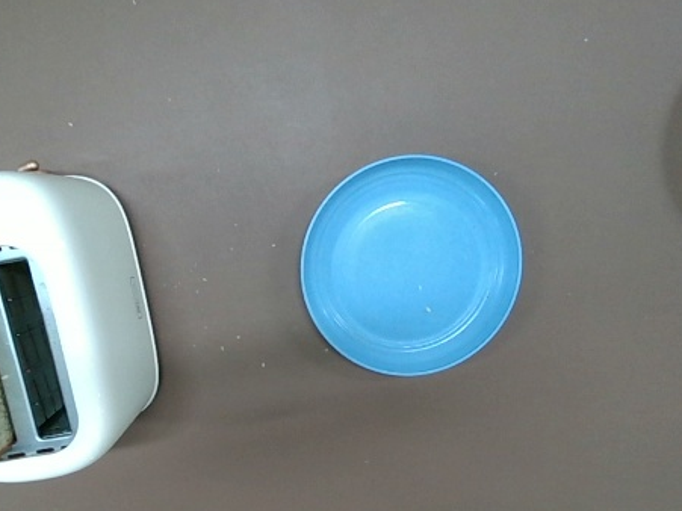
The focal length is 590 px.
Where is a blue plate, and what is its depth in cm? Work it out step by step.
Location: (410, 253)
Edges: (301, 266), (520, 266)
Size in the image = 520 − 301 = 219 px
Actual size ≈ 19.7 cm
Depth = focal length × actual size ÷ size in the image = 590 × 19.7 ÷ 219 = 53.1 cm
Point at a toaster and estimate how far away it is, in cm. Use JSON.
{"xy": [37, 244], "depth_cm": 39.4}
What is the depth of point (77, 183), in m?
0.464
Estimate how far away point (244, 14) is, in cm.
51.0
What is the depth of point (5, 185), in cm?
38.9
